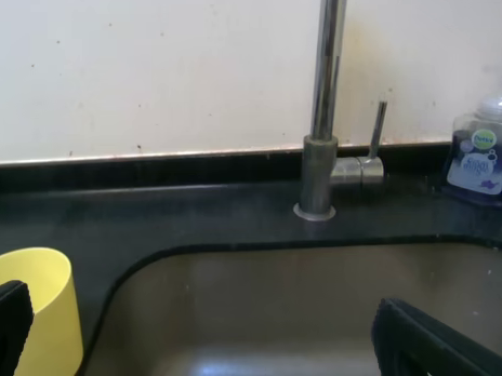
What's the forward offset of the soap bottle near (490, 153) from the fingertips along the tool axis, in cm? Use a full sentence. The approach-axis offset between the TCP and the soap bottle near (490, 153) is 26.5 cm.
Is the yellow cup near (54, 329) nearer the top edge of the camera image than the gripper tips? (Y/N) N.
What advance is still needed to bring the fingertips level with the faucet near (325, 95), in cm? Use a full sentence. Moving straight along its axis, the tool tip reaches the level of the faucet near (325, 95) after 29.0 cm.
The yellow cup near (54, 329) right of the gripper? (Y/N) N
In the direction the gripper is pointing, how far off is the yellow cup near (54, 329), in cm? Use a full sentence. Counting only the direction the gripper points, the yellow cup near (54, 329) is ahead of the jaw tips by 6.5 cm.
